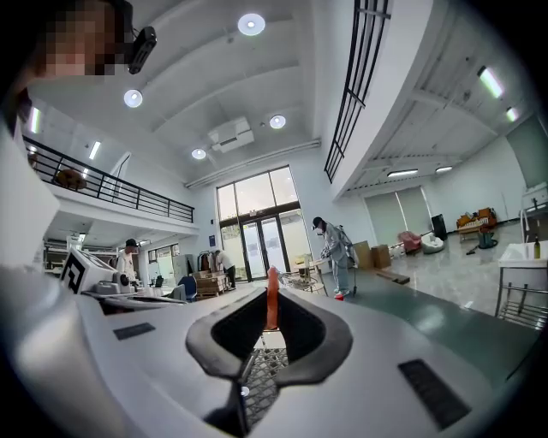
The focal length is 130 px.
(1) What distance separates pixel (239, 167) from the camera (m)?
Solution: about 4.69 m
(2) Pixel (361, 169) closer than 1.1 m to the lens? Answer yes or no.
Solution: no
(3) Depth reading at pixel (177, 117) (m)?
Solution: about 2.89 m
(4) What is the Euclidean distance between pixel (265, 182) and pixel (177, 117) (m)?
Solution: about 3.89 m
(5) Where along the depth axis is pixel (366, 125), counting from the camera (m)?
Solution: about 1.48 m
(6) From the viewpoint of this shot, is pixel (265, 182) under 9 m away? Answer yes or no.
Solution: yes
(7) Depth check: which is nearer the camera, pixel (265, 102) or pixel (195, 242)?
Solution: pixel (265, 102)
